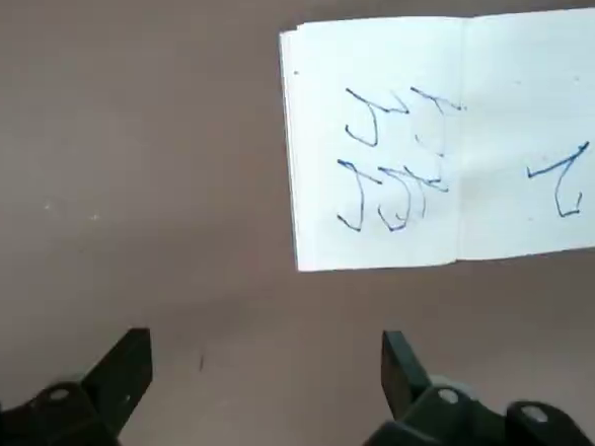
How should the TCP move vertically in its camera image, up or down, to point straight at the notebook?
Up, in its own frame.
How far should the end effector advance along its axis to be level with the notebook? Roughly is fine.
195 mm.
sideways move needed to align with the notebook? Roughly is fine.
That's 141 mm to the right.
